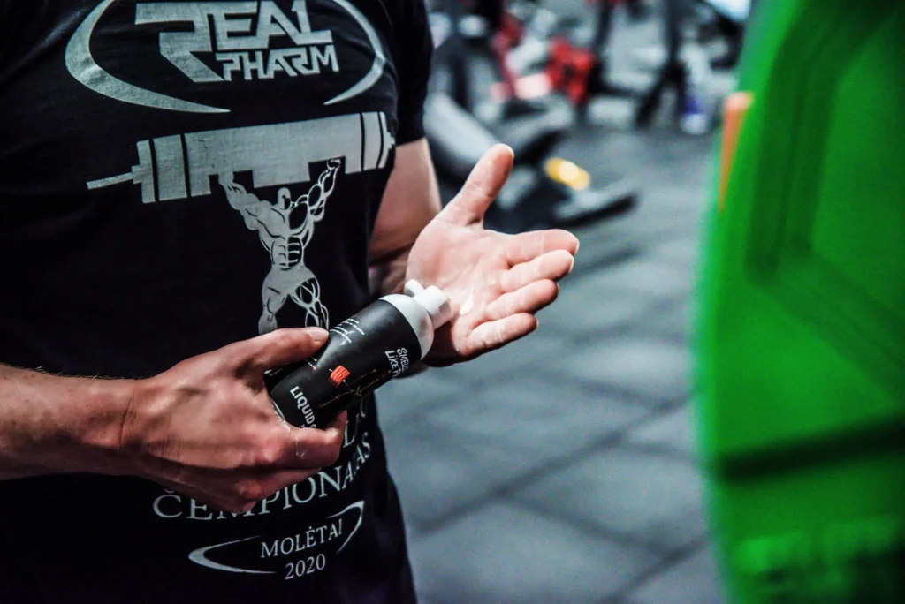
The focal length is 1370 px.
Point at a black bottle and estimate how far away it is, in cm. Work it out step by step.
Position in the image: (361, 355)
Edges: (278, 411), (445, 296)
Size in pixels = √((445 - 278)² + (411 - 296)²) = 203 px
Physical size ≈ 14.0 cm
Distance from the camera = focal length × physical size / size in pixels = 1370 × 14.0 / 203 = 94.5 cm
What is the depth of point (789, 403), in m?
0.619
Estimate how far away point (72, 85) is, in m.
0.951
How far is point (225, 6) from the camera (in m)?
1.017
